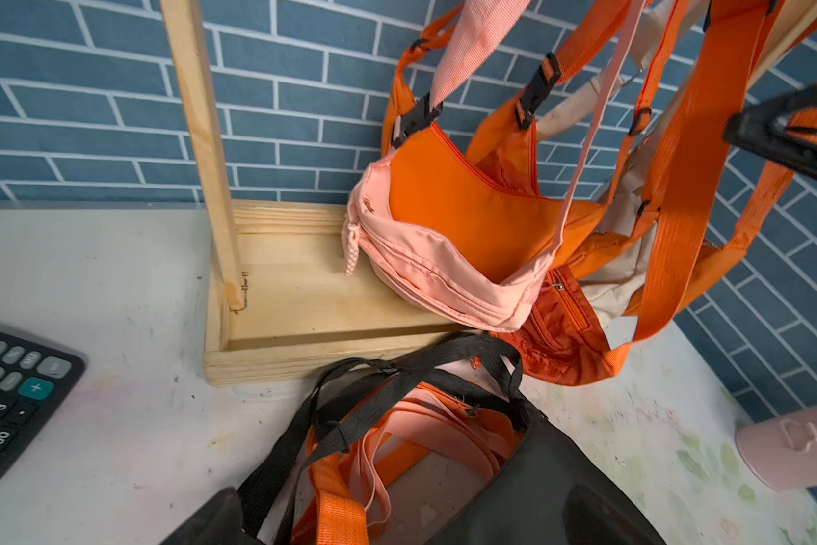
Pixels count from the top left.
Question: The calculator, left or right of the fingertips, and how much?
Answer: left: 352 millimeters

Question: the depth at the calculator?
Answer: about 298 millimeters

